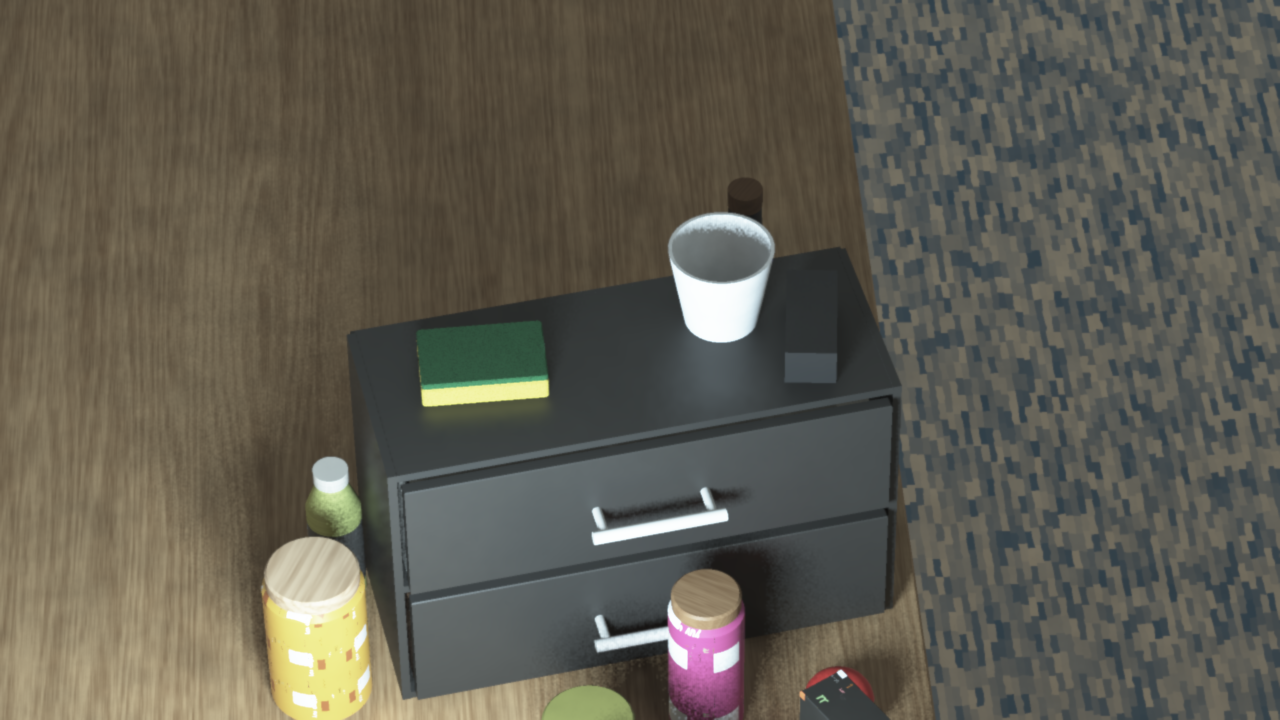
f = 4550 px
| d(the cup seen at [721, 273], pixel [454, 421]) | 0.27 meters |
| distance camera to pixel [761, 600] | 3.85 meters |
| the jar seen at [706, 647] z-depth | 3.72 meters |
| the sponge seen at [482, 363] depth from viewpoint | 3.72 meters |
| true distance the sponge seen at [482, 363] to pixel [743, 681] | 0.35 meters |
| direct distance pixel [1271, 464]–the jar seen at [706, 647] | 1.71 meters |
| camera-to-pixel [435, 584] distance | 3.74 meters |
